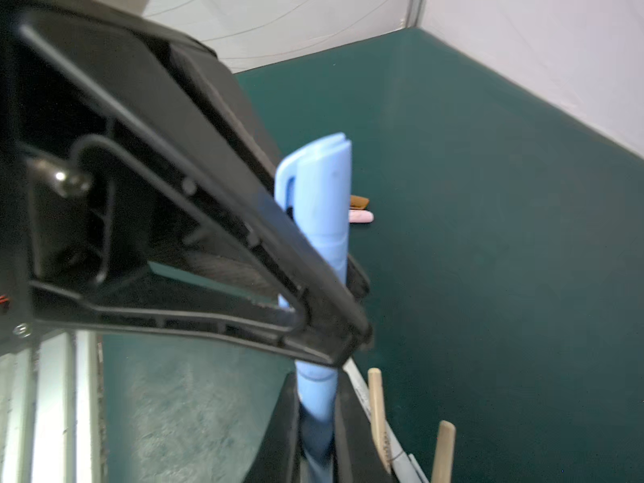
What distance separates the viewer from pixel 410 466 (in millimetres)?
201

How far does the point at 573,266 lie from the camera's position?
0.998 ft

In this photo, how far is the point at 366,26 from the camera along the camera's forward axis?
0.629m

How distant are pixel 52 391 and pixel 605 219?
60.5 cm

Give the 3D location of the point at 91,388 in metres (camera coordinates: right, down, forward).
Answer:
(-0.198, 0.118, 0.233)

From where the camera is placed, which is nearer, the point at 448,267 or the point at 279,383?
the point at 279,383

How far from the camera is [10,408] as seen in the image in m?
0.222

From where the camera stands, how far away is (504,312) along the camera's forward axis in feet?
0.906

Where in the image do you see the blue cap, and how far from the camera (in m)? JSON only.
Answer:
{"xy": [318, 188], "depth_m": 0.057}

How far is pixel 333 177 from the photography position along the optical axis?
0.187 ft

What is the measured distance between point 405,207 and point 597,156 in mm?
315

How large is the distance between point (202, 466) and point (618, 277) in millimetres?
435

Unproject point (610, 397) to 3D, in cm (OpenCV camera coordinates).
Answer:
(24.3, 12.4, 23.8)

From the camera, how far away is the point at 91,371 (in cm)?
24.0

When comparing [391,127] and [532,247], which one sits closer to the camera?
[532,247]

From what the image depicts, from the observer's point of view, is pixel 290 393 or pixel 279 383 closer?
pixel 290 393

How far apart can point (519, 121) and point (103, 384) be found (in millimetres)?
632

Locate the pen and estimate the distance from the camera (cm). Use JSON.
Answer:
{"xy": [316, 401], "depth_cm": 7.8}

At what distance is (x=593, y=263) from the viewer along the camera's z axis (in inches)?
12.10
